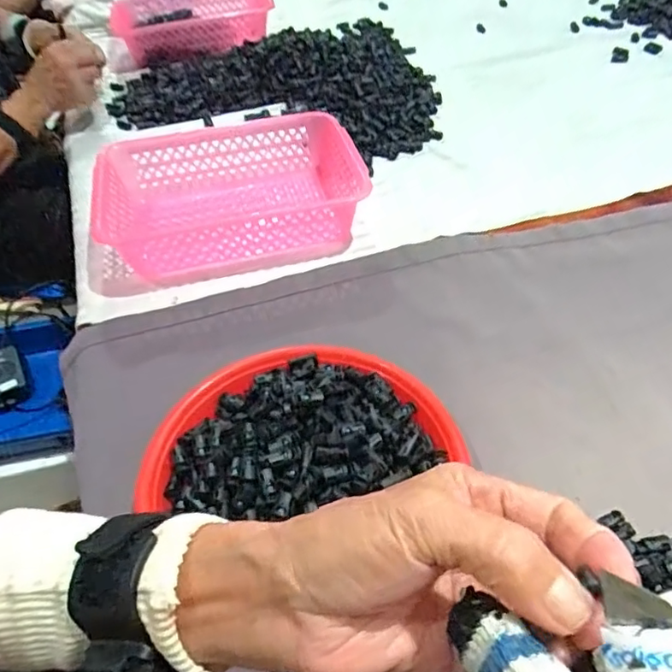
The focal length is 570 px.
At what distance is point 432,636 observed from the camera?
199mm

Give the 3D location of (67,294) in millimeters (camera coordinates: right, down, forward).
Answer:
(-498, -77, 1054)

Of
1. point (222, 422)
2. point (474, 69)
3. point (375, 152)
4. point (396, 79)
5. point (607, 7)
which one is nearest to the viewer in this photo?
point (222, 422)

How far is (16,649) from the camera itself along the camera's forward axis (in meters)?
0.257

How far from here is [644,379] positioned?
55.3cm

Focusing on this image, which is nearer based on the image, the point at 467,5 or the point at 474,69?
the point at 474,69

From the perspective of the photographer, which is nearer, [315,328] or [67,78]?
[315,328]

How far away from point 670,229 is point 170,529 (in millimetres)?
686

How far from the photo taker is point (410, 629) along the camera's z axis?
0.649 ft

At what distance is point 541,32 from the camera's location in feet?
3.853

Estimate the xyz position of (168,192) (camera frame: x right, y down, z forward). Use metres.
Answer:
(-0.229, -0.196, 0.778)

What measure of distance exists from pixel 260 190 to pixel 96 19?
0.738 m

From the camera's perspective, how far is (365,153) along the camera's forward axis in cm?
82.7

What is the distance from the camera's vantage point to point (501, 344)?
1.933 feet

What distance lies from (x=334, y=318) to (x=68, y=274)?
642 millimetres

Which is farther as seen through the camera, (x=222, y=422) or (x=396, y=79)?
(x=396, y=79)

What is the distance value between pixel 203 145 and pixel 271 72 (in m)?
0.337

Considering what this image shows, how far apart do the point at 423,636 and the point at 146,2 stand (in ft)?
4.545

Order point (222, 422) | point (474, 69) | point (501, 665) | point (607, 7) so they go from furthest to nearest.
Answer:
point (607, 7) → point (474, 69) → point (222, 422) → point (501, 665)

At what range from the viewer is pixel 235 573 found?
20.7 cm

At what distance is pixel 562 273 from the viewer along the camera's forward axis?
2.143 ft

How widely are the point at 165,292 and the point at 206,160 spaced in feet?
0.748

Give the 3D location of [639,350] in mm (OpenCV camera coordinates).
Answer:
(308, 14, 577)
